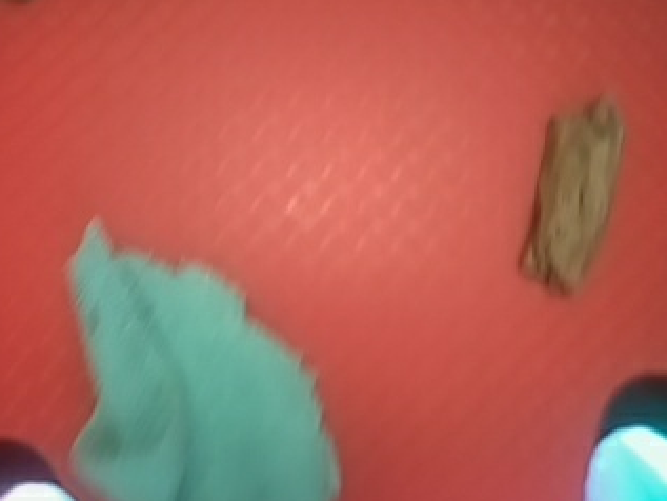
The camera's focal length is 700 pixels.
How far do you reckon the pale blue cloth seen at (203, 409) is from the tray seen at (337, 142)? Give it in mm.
Approx. 96 millimetres
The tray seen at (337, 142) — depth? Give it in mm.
Approx. 232 millimetres
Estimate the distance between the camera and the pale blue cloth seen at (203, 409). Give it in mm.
Approx. 212 millimetres
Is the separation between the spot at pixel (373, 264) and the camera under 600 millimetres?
Yes
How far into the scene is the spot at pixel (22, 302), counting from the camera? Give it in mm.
Approx. 223 millimetres
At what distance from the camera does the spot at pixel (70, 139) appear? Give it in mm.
Approx. 227 millimetres
